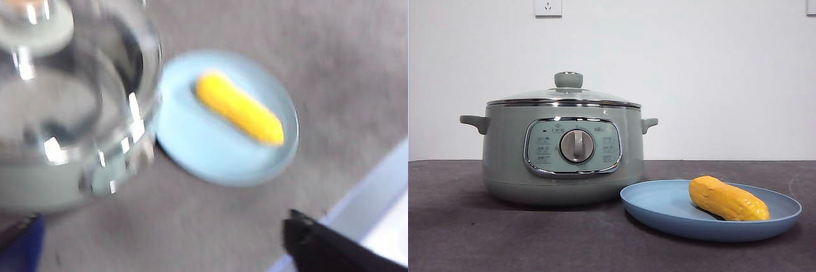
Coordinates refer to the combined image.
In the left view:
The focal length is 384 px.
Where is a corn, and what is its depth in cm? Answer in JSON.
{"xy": [239, 108], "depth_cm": 48.1}
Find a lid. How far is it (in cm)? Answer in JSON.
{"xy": [27, 82], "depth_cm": 44.7}
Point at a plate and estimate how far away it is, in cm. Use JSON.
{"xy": [184, 137], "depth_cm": 47.9}
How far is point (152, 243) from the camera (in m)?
0.416
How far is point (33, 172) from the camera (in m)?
0.307
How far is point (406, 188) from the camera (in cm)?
52.5
